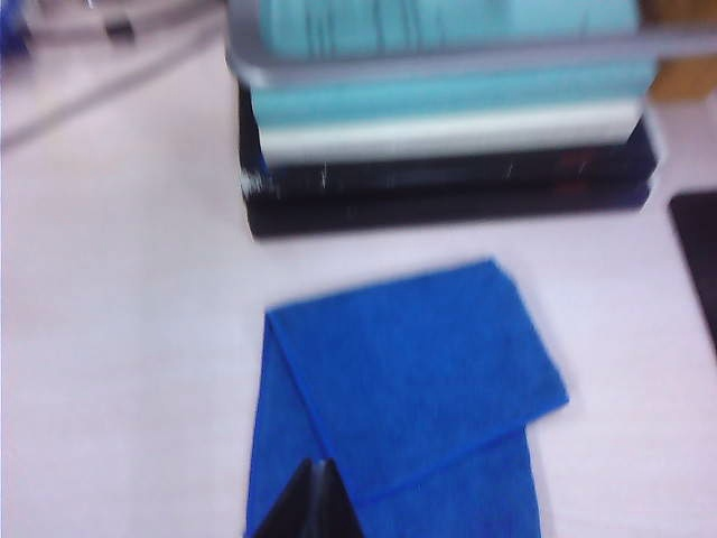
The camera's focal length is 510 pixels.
the spot at pixel column 545, row 59 camera range (cm):
31.5
distance camera to the spot at pixel column 235, row 452 (cm):
33.4
depth to the spot at pixel column 118, row 104 (cm):
43.7
lens-to-spot at pixel column 454, row 39 distance (cm):
32.8
closer to viewer the spot at pixel column 37, row 35 vs the spot at pixel column 36, row 510:
spot at pixel column 36, row 510
d(the spot at pixel column 37, row 35, the spot at pixel column 154, row 214) (cm):
22.0
the spot at pixel column 154, row 214 distance to camera (cm):
39.8
3D dist the spot at pixel column 454, row 39 to the spot at pixel column 545, row 59 (cm):
5.8
